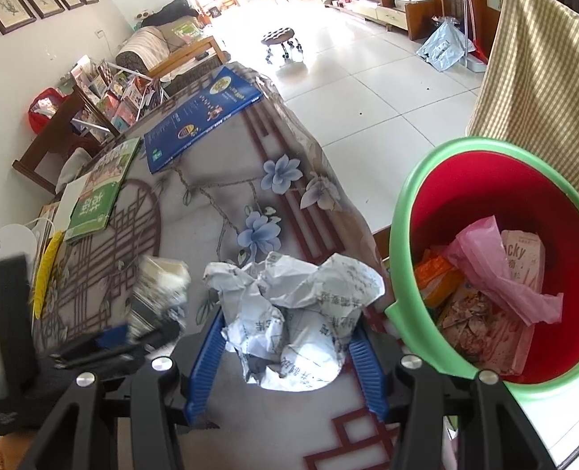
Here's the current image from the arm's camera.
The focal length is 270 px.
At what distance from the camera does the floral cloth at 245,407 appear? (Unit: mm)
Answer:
227 millimetres
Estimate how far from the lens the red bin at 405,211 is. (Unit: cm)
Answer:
20.1 centimetres
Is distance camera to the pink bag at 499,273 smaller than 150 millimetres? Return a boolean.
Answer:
false
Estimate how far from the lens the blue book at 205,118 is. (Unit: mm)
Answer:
484 millimetres
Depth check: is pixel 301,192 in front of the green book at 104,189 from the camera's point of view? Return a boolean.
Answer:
true
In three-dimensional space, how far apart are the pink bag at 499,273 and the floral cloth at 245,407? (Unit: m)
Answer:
0.272 metres
